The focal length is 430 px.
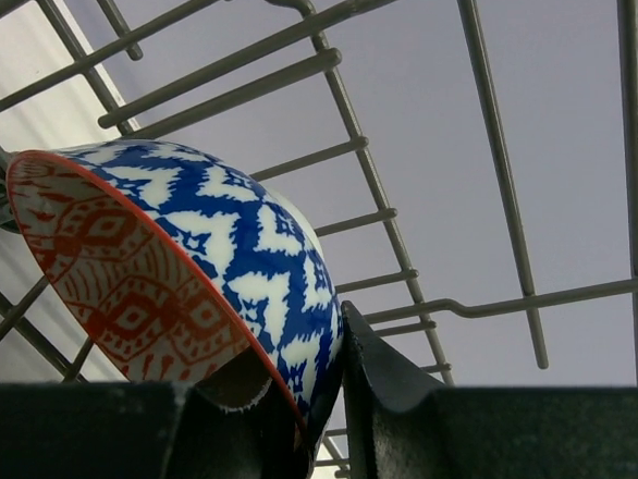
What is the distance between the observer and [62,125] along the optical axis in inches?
8.79

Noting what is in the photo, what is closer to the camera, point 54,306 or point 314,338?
point 314,338

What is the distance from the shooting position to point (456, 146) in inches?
10.72

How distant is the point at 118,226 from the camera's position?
0.495ft

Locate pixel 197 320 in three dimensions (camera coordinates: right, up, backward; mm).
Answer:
(-46, -31, -161)

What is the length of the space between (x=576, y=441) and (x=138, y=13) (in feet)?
0.978

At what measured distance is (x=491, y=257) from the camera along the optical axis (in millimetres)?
315

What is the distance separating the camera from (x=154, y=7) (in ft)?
0.829

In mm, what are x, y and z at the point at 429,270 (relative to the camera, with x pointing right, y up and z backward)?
(86, -24, -330)

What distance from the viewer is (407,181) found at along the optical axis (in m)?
0.291

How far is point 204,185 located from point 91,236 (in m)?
0.078

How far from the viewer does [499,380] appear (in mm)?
396

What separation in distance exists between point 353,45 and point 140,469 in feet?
0.836

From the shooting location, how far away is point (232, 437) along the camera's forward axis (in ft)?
0.153

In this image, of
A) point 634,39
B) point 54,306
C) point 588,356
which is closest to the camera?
point 634,39

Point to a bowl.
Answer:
[185,262]

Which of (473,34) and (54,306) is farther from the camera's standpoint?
(54,306)

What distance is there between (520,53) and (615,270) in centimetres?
17.8
